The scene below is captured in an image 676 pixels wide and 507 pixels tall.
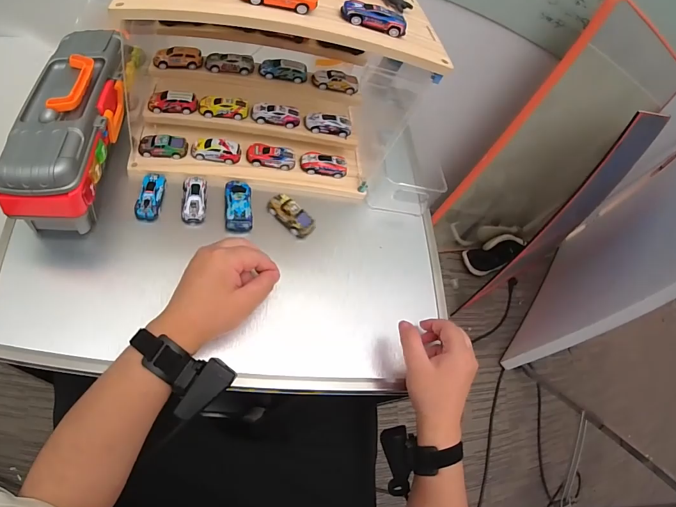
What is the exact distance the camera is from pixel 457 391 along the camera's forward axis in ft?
1.332

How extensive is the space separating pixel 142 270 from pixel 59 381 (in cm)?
26.8

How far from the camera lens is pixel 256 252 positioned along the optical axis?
1.304ft

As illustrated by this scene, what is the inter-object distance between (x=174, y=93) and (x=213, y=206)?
163 mm

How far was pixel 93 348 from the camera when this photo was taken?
0.349 metres

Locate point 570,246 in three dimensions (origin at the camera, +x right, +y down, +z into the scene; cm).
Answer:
(118.1, -5.8, 173.1)

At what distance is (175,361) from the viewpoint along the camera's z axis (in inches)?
12.71

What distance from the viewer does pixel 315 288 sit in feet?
1.556

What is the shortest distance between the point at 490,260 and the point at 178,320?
1.408 meters

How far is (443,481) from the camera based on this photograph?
37.7 centimetres

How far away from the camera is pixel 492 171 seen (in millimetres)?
1106

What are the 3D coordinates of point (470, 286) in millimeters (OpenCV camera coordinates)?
(531, 123, 1502)

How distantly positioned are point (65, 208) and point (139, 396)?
20.0cm

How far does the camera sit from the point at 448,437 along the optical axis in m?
0.396

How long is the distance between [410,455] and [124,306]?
372 mm

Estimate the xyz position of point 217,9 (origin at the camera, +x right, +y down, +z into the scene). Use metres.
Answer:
(-0.095, -0.218, 0.285)

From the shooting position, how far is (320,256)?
0.496m

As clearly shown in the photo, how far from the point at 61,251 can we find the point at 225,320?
0.753 feet
